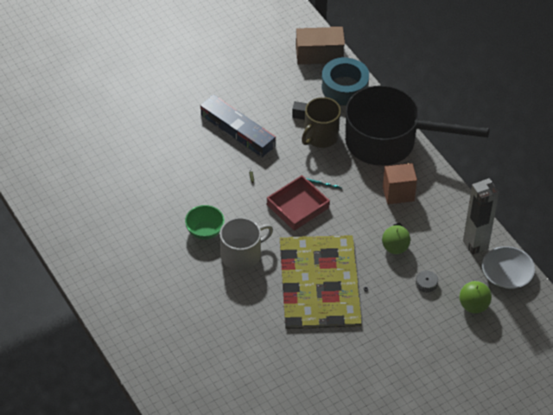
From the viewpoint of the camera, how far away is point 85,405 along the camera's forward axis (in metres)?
4.530

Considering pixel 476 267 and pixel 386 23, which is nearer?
pixel 476 267

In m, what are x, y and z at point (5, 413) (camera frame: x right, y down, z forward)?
(-0.736, 0.560, 4.511)

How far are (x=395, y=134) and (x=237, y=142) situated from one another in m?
0.374

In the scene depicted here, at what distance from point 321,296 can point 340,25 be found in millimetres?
2012

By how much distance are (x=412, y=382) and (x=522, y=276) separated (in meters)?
0.378

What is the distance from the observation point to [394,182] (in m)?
3.738

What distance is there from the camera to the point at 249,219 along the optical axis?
366.5 cm

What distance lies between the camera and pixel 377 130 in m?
3.933

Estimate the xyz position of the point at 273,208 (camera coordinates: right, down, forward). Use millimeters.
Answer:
(-7, 3, 3771)

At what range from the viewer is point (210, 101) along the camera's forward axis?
3.937 metres

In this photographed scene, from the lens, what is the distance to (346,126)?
3.855 metres

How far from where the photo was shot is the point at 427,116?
17.113 ft

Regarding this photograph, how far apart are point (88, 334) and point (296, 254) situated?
1.618 feet

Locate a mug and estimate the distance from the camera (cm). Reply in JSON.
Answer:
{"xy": [242, 243], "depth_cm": 371.4}

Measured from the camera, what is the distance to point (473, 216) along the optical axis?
3624 millimetres

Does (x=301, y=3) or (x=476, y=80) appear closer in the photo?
(x=301, y=3)

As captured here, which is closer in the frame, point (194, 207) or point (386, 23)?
point (194, 207)
